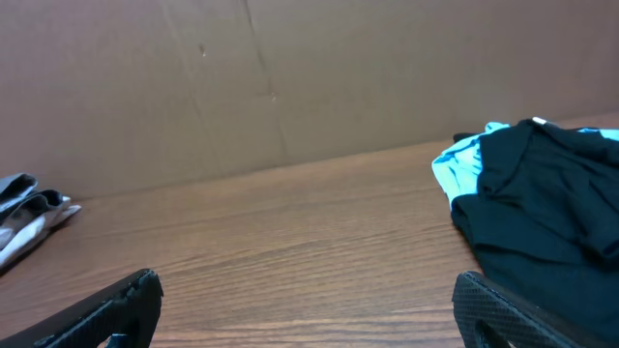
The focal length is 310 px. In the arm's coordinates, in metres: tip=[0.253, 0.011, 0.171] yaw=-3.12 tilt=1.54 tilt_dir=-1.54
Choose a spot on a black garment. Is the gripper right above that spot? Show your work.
Black garment: pixel (538, 221)
Where the gripper would land: below the image
Offset right in the image ≈ 0.204 m
Offset up in the image ≈ 0.191 m
Image right, in the arm's axes = (cos(yaw), sin(yaw)) = (cos(-3.12), sin(-3.12)) = (-1.000, -0.022)
Image up, in the arm's axes = (-sin(yaw), cos(yaw)) = (0.022, -1.000)
Move = offset right · image right + offset up · image up = 0.204 · (-1.000, -0.022) + 0.191 · (0.022, -1.000) = (-0.200, -0.195) m
Goal = tip + move = (0.253, 0.011) + (-0.200, -0.195) = (0.053, -0.184) m
Length of the move = √((-0.200)² + (-0.195)²) = 0.279 m
Lined up (within 0.02 m)? 0.279 ≥ 0.02, so no
